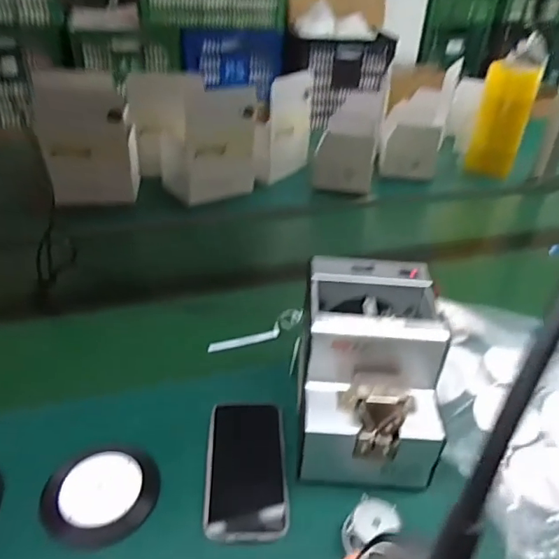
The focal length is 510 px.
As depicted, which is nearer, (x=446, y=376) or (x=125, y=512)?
(x=125, y=512)

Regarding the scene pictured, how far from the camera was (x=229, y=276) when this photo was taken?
3.388ft

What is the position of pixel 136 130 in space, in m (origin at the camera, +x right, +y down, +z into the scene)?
(-0.279, -0.292, 1.003)

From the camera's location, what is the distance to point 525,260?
1.187 metres

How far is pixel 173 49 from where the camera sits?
2.276 metres

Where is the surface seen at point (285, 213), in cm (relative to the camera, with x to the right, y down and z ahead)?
(1.2, -14.2, 108.5)

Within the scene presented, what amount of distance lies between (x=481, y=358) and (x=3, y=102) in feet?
7.590

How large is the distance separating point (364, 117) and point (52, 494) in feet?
2.808

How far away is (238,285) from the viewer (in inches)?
41.22

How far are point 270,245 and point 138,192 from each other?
0.286 m

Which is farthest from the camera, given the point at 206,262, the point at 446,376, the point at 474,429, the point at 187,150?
the point at 206,262

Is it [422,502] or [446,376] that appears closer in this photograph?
[422,502]

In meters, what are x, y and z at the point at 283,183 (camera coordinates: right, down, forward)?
(0.009, -0.204, 1.083)

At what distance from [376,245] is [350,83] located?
4.791 ft

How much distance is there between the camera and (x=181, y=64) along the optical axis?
7.626ft

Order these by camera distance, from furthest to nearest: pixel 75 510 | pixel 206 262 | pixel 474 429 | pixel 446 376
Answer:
1. pixel 206 262
2. pixel 446 376
3. pixel 474 429
4. pixel 75 510

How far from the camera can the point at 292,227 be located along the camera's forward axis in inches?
43.08

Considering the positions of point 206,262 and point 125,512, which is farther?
point 206,262

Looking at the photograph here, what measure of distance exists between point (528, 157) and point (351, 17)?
5.101 feet

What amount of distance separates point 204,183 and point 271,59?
1.795 meters

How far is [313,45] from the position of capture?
7.237ft

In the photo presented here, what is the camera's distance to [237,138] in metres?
0.947

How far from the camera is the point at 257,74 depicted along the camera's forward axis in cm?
249.2
